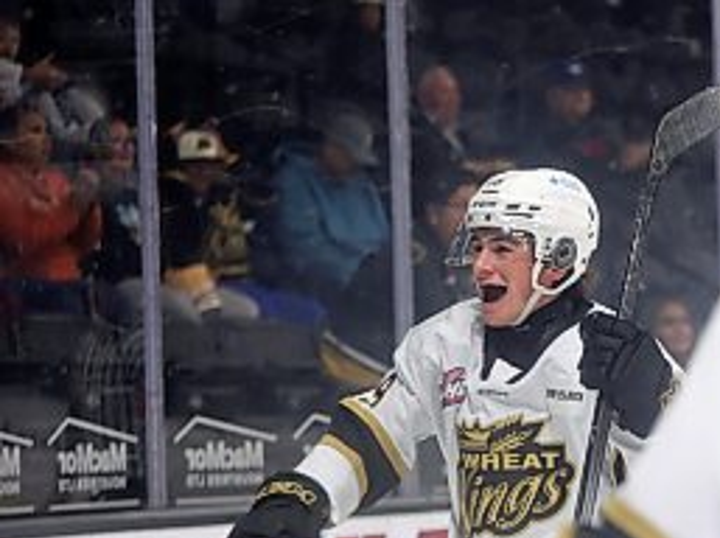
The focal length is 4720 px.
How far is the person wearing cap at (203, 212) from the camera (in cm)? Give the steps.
Opposite edges: (186, 127), (215, 318)
True size ~ 35.9 cm
Apparent size = sqrt((215 - 186)**2 + (318 - 127)**2) = 193 px
Distance = focal length * true size / apparent size = 4720 * 35.9 / 193 = 878.0 cm
